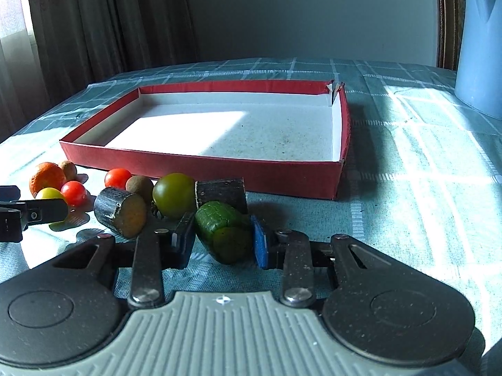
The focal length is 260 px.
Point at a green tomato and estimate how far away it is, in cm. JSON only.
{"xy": [174, 191], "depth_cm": 18.4}
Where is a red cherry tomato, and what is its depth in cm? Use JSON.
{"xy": [74, 192], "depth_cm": 21.4}
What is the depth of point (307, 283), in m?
0.06
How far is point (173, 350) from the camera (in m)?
0.04
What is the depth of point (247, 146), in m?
0.27
